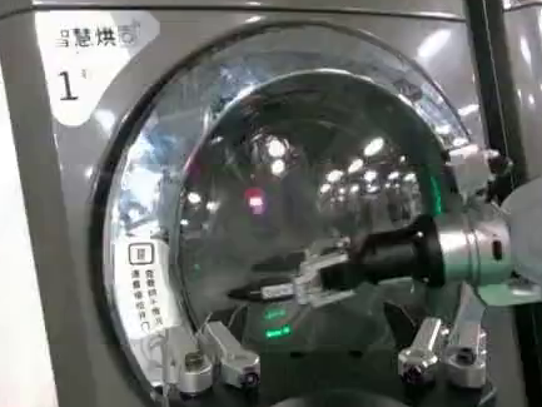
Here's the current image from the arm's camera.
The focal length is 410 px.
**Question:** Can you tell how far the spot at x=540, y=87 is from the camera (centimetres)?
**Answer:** 67.9 cm

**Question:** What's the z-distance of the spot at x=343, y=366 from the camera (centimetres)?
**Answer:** 14.3 cm

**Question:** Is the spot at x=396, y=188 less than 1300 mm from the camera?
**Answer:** yes

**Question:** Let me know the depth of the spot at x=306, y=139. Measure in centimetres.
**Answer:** 54.2 cm

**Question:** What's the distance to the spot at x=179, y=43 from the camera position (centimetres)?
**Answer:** 49.5 cm

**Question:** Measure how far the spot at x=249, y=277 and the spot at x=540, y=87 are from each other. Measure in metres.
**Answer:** 0.595 m

